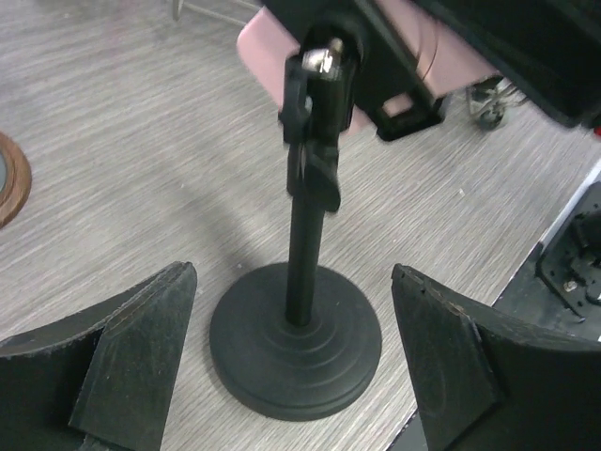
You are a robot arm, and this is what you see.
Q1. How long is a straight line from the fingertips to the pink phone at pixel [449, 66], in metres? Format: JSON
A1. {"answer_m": 0.102}

